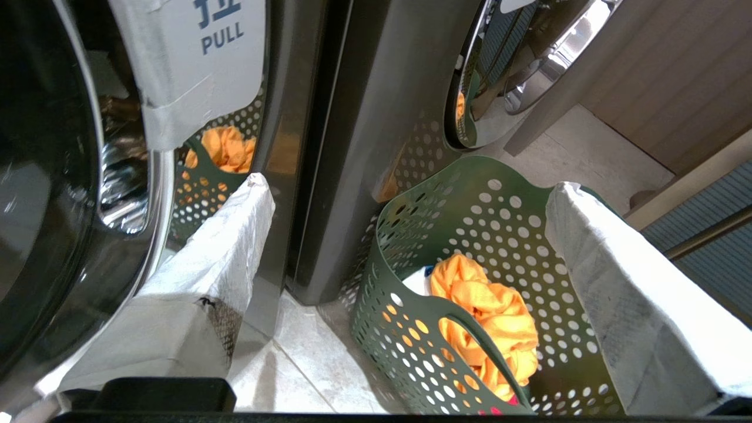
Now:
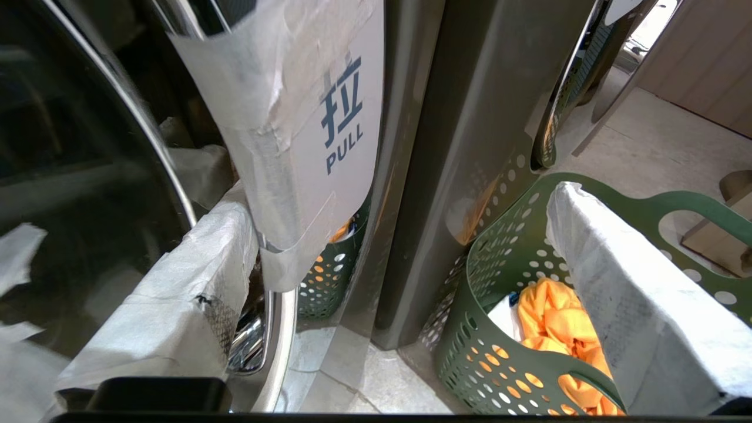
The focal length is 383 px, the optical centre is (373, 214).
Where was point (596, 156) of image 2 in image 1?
[531, 159]
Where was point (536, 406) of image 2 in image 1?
[421, 348]
